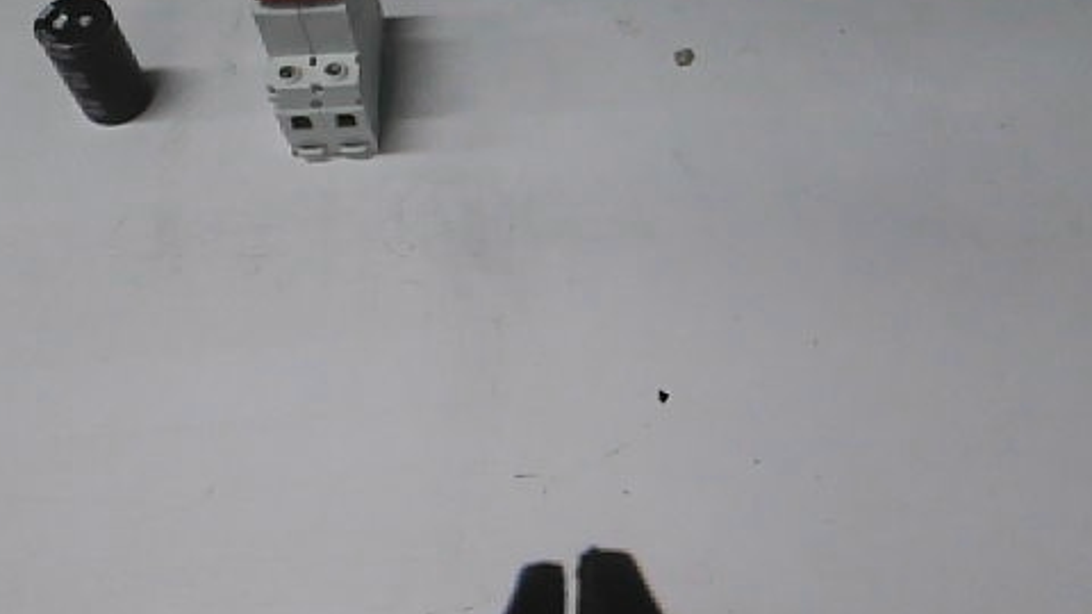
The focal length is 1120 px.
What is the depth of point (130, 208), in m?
0.454
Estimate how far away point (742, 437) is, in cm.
39.4
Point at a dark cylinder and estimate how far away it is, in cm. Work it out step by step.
Location: (78, 35)
Edges: (64, 78), (124, 40)
Span in the image = sqrt((124 - 64)**2 + (78 - 40)**2) = 71 px
Actual span ~ 2.8 cm
Depth = focal length * actual span / span in the image = 1120 * 2.8 / 71 = 44.2 cm
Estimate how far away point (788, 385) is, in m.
0.404
